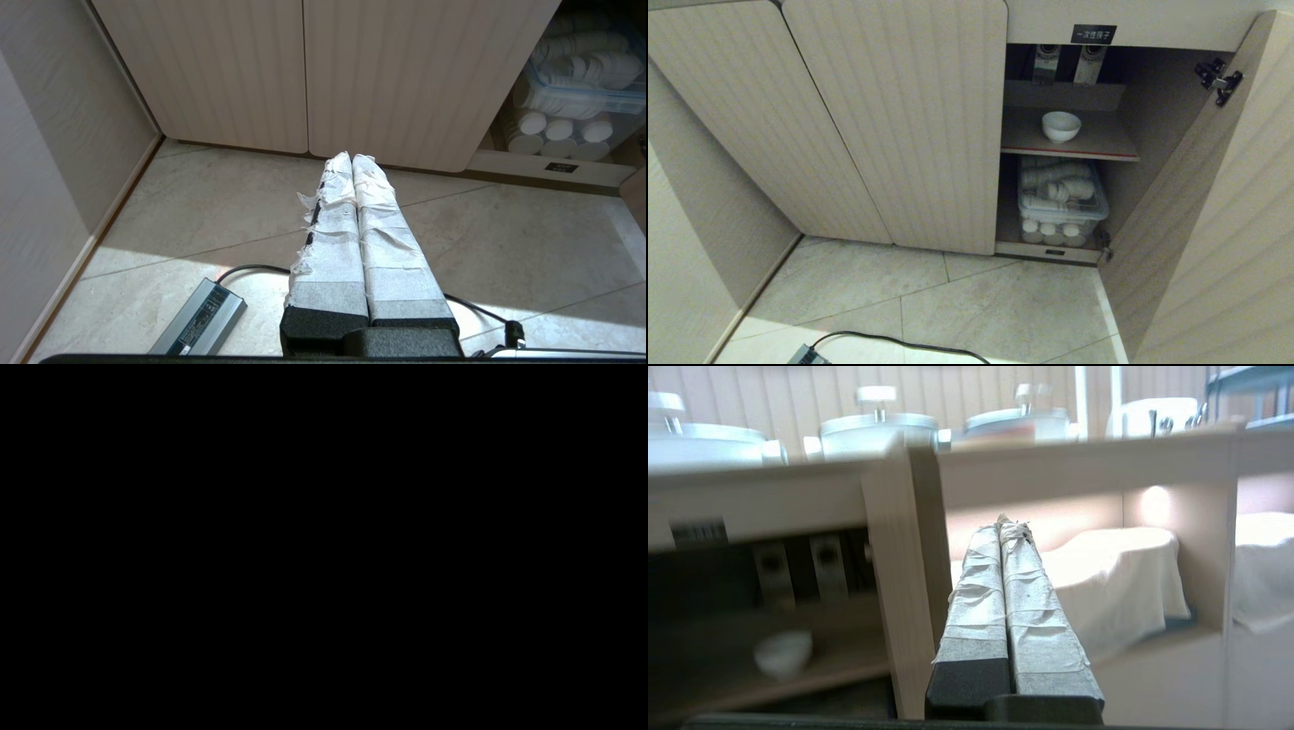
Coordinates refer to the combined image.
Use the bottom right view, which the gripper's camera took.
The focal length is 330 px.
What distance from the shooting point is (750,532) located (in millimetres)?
516

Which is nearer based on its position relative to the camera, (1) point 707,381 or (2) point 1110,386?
(1) point 707,381

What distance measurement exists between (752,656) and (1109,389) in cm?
143.8

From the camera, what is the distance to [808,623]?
3.008 ft

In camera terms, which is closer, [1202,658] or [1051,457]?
[1051,457]

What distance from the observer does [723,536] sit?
50.7 cm

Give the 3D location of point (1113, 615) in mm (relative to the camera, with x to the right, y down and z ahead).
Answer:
(349, 162, 797)

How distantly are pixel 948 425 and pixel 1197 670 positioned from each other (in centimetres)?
102.6

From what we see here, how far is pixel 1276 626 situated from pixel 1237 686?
0.19 meters

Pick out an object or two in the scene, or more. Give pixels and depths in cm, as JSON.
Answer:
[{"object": "bowl", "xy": [783, 655], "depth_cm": 74.8}]

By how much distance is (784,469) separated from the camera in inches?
20.01

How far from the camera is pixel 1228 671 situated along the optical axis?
0.85 meters

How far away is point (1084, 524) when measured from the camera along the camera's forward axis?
103.0cm

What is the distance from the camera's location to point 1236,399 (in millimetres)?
1314

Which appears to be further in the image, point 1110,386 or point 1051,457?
point 1110,386

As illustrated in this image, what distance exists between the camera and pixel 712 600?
2.789 ft

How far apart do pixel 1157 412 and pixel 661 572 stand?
63.49 inches

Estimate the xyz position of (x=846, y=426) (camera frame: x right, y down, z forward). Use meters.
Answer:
(-0.285, -0.278, 0.728)
